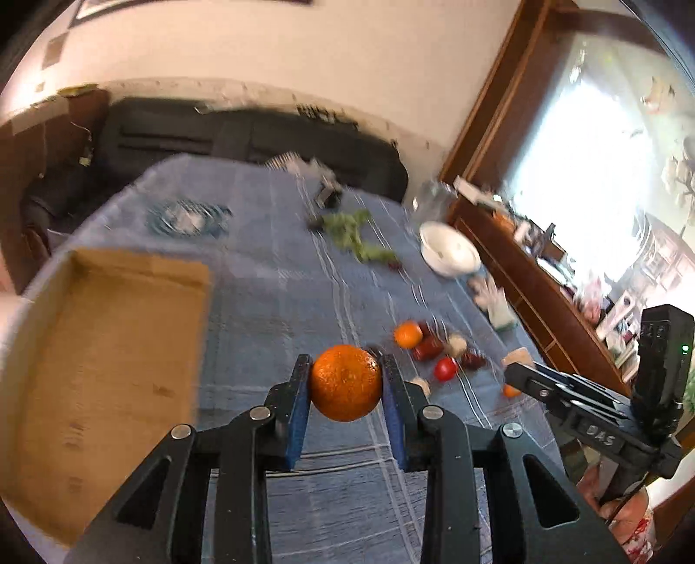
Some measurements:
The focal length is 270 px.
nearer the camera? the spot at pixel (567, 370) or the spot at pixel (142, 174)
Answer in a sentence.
When the spot at pixel (567, 370) and the spot at pixel (142, 174) are compared by distance to the camera, the closer is the spot at pixel (567, 370).
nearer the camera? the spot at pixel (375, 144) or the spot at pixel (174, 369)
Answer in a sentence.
When the spot at pixel (375, 144) and the spot at pixel (174, 369) are compared by distance to the camera, the closer is the spot at pixel (174, 369).
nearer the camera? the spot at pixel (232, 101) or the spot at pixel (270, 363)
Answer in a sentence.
When the spot at pixel (232, 101) and the spot at pixel (270, 363) are compared by distance to the camera, the closer is the spot at pixel (270, 363).
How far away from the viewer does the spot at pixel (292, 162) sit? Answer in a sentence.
From the viewpoint of this photo, the spot at pixel (292, 162) is 94.3 centimeters away.
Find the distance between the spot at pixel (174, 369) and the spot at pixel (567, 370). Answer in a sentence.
As the crow flies, the spot at pixel (174, 369) to the spot at pixel (567, 370) is 90.1 centimeters.
